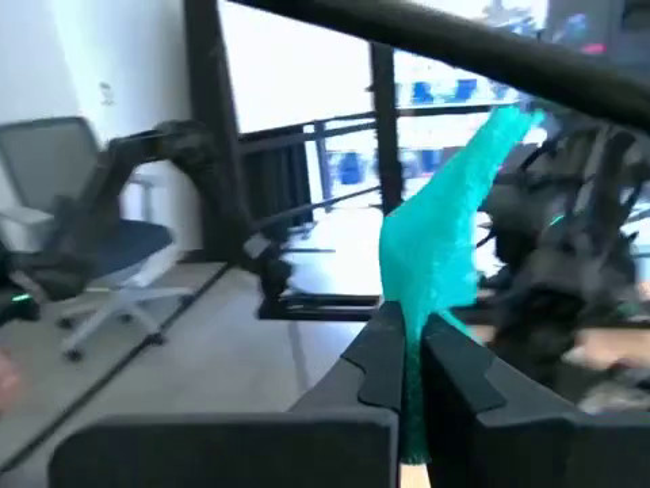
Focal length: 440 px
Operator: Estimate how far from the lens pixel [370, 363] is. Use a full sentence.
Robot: Seen from the camera, pixel [370, 363] lies at a depth of 2.8 in.
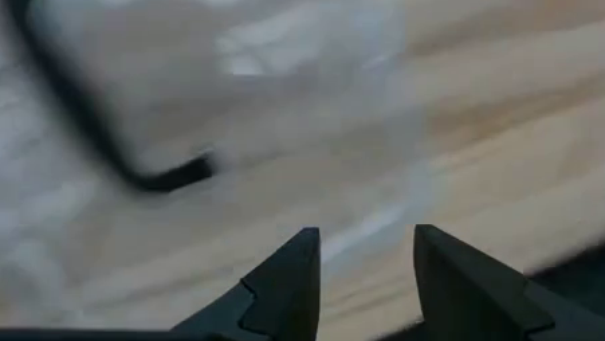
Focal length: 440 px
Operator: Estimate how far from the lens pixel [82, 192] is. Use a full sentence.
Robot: Seen from the camera, pixel [82, 192] lies at a depth of 8.0 in.
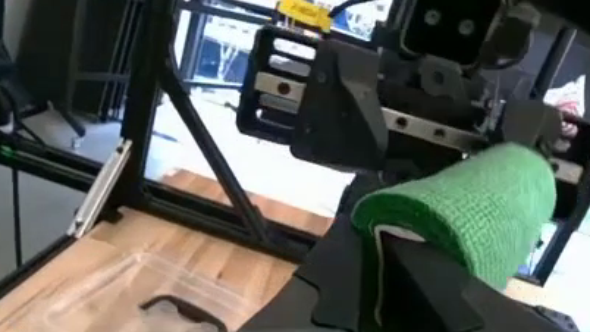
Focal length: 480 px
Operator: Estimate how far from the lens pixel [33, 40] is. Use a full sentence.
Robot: Seen from the camera, pixel [33, 40] lies at a depth of 102.9 in.
